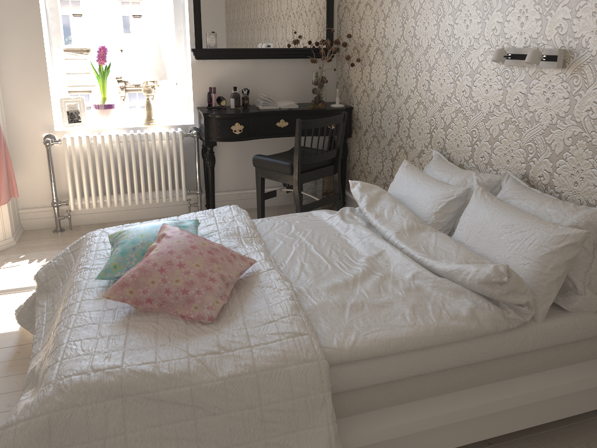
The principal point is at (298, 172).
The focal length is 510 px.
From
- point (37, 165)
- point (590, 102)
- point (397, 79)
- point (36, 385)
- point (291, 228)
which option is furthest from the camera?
point (37, 165)

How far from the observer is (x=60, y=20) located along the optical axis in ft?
11.9

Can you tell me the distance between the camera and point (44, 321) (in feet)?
6.46

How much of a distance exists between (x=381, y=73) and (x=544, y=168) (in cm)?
149

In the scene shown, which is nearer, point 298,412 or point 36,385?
point 298,412

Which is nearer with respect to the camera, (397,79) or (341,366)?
(341,366)

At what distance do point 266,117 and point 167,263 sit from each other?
2.13 metres

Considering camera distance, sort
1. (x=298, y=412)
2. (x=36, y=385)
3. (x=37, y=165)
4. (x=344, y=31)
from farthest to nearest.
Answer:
(x=344, y=31) → (x=37, y=165) → (x=36, y=385) → (x=298, y=412)

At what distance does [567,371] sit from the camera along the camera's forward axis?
1638mm

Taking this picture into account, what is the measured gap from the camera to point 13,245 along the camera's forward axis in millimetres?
3348

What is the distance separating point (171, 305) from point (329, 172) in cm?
192

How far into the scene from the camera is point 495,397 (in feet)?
4.98

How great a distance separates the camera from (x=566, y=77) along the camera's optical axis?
6.27 feet

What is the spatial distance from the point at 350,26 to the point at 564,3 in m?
1.99

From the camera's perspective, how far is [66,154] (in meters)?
3.45

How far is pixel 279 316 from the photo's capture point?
4.79 ft

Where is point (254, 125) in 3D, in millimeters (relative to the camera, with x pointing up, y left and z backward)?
(321, 304, -3557)

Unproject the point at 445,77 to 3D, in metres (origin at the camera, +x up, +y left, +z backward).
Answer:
(0.49, -0.76, -2.65)

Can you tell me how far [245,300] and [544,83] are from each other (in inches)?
55.7

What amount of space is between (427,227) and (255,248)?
713 millimetres

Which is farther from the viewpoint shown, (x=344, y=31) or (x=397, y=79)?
(x=344, y=31)

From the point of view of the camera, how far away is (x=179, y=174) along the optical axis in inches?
153

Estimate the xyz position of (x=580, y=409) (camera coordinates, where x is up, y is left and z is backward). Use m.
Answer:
(-0.78, -0.93, -1.69)
